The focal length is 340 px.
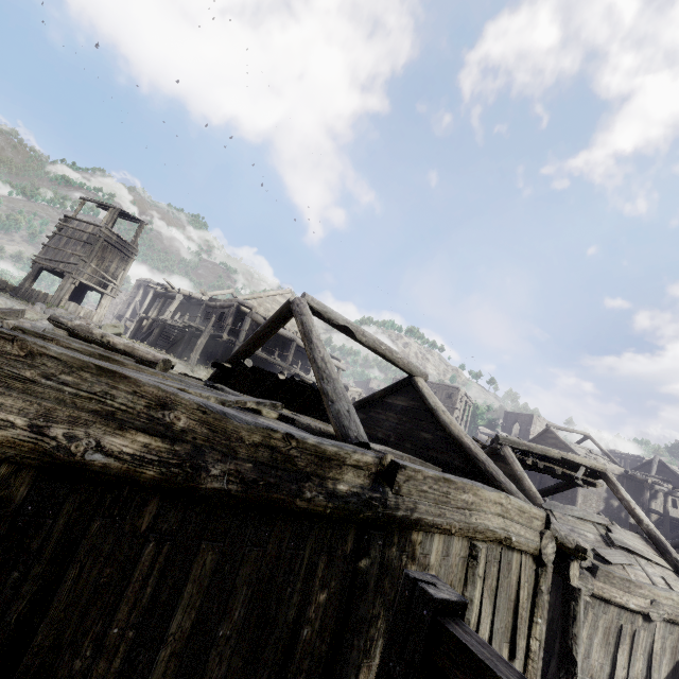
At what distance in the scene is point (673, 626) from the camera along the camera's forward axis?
10.3 m

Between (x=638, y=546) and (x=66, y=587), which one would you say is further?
(x=638, y=546)

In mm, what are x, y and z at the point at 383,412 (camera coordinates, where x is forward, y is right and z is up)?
(11523, 1494, -2467)

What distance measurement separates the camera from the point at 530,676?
6.18 meters

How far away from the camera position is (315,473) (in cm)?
390

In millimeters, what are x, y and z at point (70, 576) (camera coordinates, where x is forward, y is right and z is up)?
(2607, -2066, -1821)

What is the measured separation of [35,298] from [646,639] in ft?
108

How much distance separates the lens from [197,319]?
74.5 feet

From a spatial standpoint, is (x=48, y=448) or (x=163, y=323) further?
(x=163, y=323)

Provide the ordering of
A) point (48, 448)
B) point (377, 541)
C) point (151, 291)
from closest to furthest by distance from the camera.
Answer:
point (48, 448) < point (377, 541) < point (151, 291)

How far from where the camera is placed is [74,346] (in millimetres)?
4637

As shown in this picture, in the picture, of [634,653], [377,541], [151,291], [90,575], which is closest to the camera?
[90,575]

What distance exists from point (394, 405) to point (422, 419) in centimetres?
135

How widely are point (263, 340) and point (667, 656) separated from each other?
1525cm

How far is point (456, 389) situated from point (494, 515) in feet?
142

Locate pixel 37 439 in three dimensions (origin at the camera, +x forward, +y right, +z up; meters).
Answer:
(2.45, -2.18, -0.72)

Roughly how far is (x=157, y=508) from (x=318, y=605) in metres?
2.20

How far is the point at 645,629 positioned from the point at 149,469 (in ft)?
49.0

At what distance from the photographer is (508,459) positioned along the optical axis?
14.1 meters

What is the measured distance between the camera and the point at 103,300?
977 inches

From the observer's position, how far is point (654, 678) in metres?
9.78

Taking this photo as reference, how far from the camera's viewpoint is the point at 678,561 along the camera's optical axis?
11.6 m

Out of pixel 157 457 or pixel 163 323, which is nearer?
pixel 157 457
